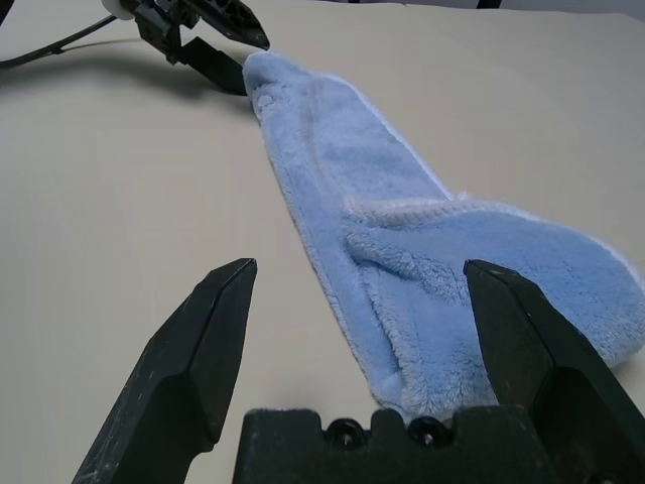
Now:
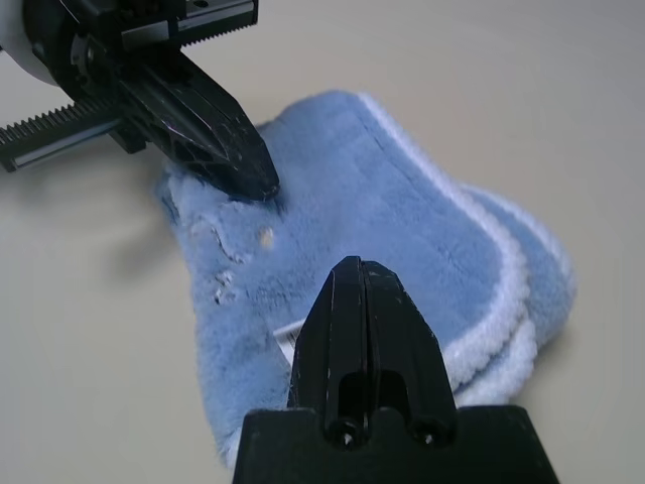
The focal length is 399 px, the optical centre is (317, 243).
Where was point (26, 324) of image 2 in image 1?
[145, 207]
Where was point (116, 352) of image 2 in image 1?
[208, 233]
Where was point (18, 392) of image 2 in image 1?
[143, 243]
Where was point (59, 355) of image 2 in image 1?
[169, 228]
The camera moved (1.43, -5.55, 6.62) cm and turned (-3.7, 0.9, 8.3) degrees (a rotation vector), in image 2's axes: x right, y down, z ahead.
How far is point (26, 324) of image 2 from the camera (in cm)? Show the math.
Same point in image 1: (145, 207)
Lens distortion: small
With the camera's turn undone = (145, 207) rotated by (3.7, -0.9, -8.3) degrees = (131, 207)
Shift in y = 207 - 324 = -117 px
Pixels from centre = 207 - 243 = -36 px
Depth = (focal length * move down - pixels from centre * move ahead) / shift = (399 * (-5.55) - (-36) * 6.62) / (-117) = (-2214.45 - (-238.32)) / (-117) = -1976.13 / (-117) = 16.9 cm
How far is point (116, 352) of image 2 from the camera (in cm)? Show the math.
Same point in image 1: (208, 233)
Lens distortion: small
With the camera's turn undone = (208, 233) rotated by (3.7, -0.9, -8.3) degrees = (199, 224)
Shift in y = 224 - 352 = -128 px
Pixels from centre = 224 - 243 = -19 px
Depth = (focal length * move down - pixels from centre * move ahead) / shift = (399 * (-5.55) - (-19) * 6.62) / (-128) = (-2214.45 - (-125.78)) / (-128) = -2088.67 / (-128) = 16.3 cm
